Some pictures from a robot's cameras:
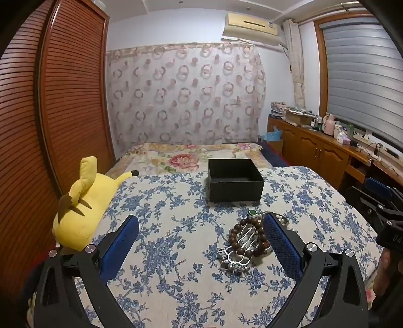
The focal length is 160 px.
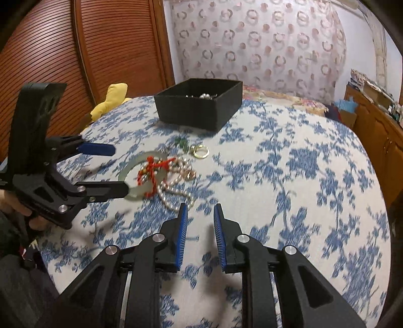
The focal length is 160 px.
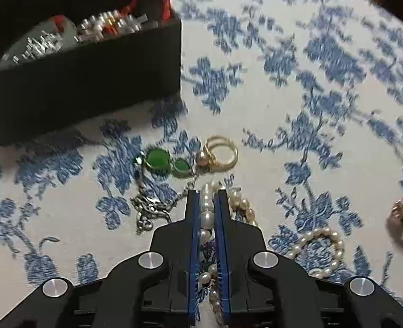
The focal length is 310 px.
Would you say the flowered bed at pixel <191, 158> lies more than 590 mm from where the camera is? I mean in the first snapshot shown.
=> yes
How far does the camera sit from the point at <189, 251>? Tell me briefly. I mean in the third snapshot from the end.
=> About 244 mm.
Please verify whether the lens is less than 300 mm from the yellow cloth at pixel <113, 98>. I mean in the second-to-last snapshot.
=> no
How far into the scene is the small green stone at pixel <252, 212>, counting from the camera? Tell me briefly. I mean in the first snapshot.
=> Roughly 319 mm.
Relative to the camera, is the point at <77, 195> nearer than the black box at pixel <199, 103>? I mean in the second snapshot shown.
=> yes
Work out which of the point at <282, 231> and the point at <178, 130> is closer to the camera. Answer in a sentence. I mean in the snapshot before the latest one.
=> The point at <282, 231> sits closer.
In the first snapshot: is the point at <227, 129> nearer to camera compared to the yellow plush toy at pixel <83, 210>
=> no
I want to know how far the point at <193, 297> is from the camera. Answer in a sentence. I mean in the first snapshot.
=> The depth is 168 mm.
